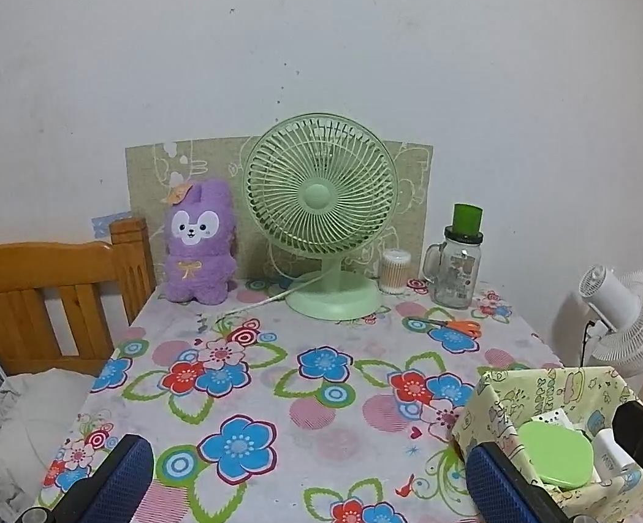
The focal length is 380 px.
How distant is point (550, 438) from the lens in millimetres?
290

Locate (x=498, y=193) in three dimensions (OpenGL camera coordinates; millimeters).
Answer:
(384, 162, -755)

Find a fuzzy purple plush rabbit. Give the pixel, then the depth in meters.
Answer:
(200, 243), 0.631 meters

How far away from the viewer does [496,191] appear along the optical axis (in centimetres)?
75.4

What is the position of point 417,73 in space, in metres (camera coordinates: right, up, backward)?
(0.184, 0.374, -0.656)

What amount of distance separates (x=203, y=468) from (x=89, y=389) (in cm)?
33.2

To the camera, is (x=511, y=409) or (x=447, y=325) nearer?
(x=511, y=409)

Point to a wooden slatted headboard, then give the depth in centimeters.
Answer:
(16,295), 67.0 centimeters

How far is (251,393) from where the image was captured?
0.436 metres

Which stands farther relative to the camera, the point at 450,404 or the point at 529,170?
the point at 529,170

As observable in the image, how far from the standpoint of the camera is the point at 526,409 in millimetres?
338

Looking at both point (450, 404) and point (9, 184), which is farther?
point (9, 184)

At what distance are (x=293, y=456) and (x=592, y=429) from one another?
36.1 cm

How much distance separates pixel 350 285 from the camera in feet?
2.261

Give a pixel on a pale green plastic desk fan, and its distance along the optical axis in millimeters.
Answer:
[320,209], 509 millimeters

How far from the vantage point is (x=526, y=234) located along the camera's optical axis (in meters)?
0.794

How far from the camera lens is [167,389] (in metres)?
0.433

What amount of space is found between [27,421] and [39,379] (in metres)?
0.127

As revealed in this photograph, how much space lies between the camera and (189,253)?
2.066ft

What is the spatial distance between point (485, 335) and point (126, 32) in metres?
0.860
